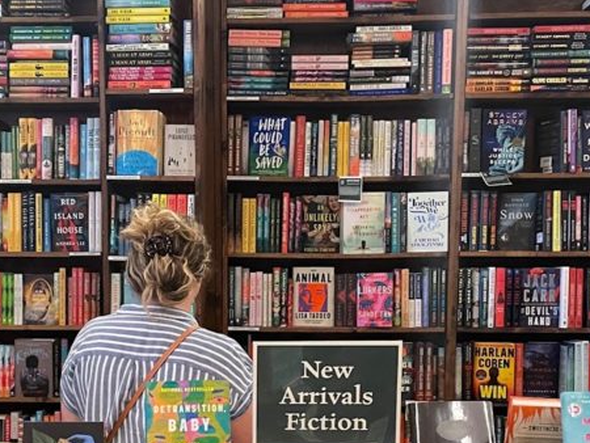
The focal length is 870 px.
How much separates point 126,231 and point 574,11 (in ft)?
7.94

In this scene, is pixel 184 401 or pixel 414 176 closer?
pixel 184 401

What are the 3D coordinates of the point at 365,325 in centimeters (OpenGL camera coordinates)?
(30, -46, -379)

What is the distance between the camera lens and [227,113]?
3.78 metres

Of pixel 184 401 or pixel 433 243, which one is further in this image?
pixel 433 243

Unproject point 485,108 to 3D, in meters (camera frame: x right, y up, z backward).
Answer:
(0.80, 0.47, -3.90)

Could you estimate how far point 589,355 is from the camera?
384cm

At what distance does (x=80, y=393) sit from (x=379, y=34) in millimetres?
2238

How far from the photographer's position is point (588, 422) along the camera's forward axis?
62.3 inches

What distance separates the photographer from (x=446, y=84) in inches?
149

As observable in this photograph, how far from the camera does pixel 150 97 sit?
3691mm

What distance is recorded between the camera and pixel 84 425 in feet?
4.90

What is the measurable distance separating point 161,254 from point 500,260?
2179mm

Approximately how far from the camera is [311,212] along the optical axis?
12.5 feet

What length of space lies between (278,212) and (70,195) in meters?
0.91

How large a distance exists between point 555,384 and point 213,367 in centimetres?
224

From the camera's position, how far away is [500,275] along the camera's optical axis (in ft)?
12.5

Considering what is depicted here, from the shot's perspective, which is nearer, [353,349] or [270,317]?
[353,349]

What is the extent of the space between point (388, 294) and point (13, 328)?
1.64 meters

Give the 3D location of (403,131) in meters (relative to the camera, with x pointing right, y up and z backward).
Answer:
(0.44, 0.37, -3.80)

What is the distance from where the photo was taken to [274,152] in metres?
3.77
